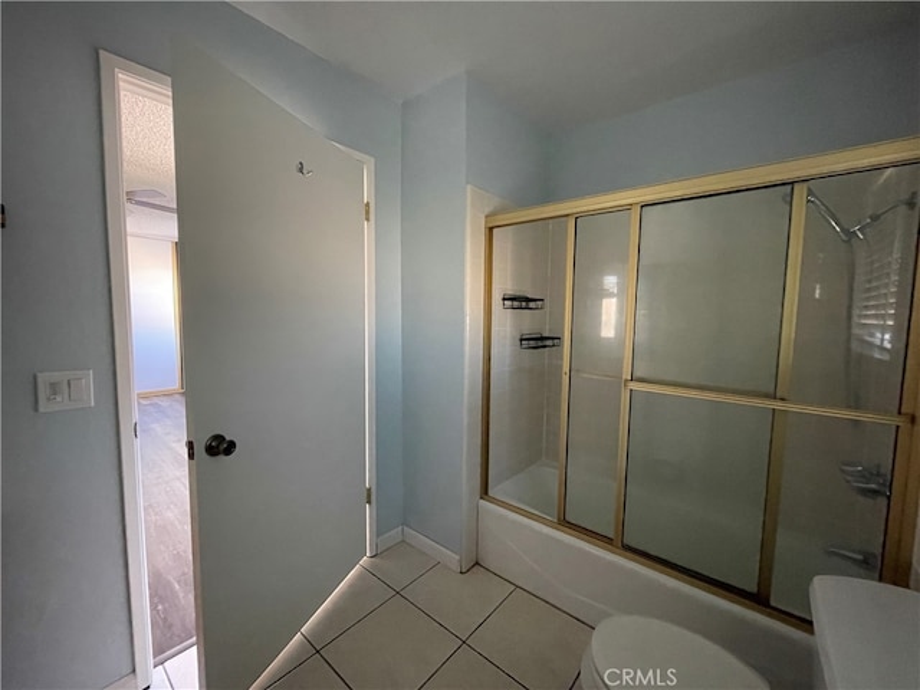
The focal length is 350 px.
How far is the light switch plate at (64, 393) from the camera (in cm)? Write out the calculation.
Edges: (36, 391), (93, 391)
Physical size ≈ 17.2 cm
Apparent size = 93 - 36 = 57 px
Distance from the camera = focal length * physical size / apparent size = 350 * 17.2 / 57 = 105.6 cm
